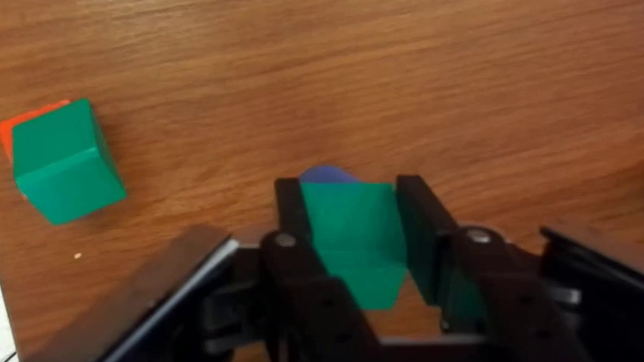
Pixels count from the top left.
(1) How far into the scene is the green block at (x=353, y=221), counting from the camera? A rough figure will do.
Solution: 16 cm
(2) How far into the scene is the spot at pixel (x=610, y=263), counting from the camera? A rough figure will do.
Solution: 12 cm
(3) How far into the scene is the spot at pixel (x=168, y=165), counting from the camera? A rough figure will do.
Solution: 22 cm
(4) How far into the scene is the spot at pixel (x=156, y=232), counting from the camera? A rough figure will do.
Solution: 22 cm
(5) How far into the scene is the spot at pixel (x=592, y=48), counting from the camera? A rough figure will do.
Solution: 24 cm
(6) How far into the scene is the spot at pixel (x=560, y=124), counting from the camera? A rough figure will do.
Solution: 24 cm
